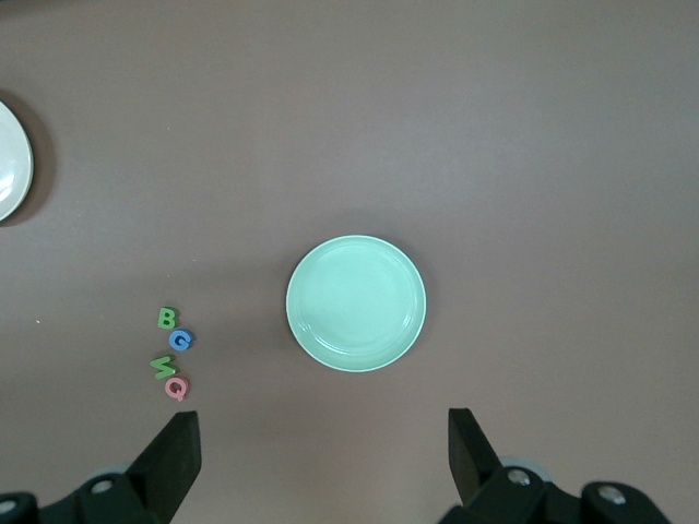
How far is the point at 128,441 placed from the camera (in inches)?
25.93

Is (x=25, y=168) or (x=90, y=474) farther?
(x=90, y=474)

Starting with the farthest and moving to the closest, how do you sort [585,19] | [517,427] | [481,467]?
[517,427] → [585,19] → [481,467]

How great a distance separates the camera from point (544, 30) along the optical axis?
57.0 centimetres

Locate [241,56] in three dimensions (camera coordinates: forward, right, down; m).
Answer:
(0.579, -0.152, -0.287)

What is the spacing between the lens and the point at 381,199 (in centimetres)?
60.4

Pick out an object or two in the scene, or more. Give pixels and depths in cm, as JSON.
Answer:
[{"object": "light green plate", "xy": [356, 304], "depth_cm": 62.1}]

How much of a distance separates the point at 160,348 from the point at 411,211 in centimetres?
42.8

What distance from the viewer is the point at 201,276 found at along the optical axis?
0.621m

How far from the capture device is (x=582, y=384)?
2.090ft

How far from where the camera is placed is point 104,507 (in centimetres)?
9.6

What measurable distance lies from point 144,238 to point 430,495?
1.936 ft

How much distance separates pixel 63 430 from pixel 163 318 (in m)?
0.253

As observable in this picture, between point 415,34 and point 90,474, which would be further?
point 90,474

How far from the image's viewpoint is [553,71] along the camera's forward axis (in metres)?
0.577

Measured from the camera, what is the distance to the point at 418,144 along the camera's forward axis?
593 mm

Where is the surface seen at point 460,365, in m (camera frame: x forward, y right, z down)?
(0.635, 0.163, 0.153)

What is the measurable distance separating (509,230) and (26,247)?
0.707 m
